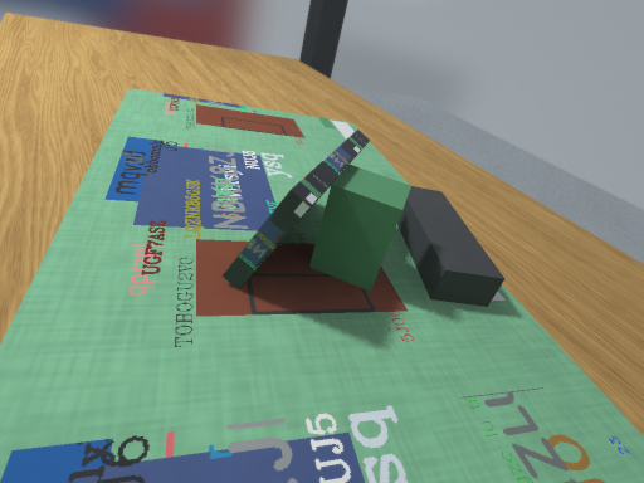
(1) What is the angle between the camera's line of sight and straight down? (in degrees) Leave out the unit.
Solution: 58
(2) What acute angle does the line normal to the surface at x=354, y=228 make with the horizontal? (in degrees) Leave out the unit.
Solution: 0
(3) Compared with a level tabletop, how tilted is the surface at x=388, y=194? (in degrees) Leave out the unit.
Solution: 0
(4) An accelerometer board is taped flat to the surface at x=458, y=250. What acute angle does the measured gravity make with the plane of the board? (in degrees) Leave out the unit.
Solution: 90
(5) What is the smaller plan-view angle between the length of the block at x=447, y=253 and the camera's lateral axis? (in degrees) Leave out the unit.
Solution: 86
